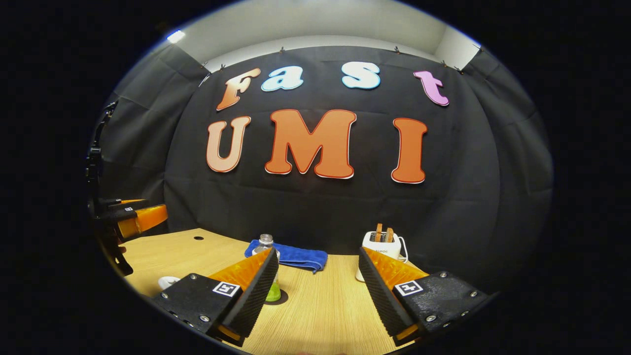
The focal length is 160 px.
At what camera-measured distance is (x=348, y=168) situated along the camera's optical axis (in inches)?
22.66

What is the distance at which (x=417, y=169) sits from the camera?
1.734ft

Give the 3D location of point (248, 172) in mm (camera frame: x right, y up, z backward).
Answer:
(-294, 42, -635)

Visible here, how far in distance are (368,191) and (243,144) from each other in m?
0.582

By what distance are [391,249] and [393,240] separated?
7.3 centimetres

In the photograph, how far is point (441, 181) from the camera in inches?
20.09

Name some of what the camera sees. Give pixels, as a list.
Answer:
- clear plastic water bottle [273,294]

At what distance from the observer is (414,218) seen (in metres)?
0.531

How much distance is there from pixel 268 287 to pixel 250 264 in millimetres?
27

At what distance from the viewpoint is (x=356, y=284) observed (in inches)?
15.09

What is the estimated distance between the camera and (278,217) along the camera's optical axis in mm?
618

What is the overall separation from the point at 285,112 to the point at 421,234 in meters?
0.837

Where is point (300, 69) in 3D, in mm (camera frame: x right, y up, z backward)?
(-88, 703, -658)

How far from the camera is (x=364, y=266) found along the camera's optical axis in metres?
0.115

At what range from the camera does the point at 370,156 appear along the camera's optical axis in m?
0.566
